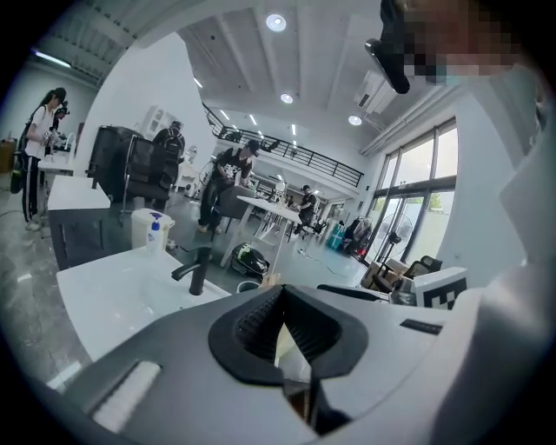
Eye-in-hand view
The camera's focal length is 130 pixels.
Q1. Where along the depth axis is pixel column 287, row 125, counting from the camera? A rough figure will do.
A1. That's 544cm.

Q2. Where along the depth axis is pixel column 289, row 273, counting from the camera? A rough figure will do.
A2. That's 168cm.

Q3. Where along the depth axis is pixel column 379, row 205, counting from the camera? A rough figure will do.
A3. That's 397cm.

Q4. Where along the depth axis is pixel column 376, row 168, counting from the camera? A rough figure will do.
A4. That's 430cm.

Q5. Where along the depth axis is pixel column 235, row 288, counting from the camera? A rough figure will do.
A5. That's 103cm.

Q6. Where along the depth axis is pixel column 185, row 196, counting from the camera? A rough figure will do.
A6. That's 309cm.

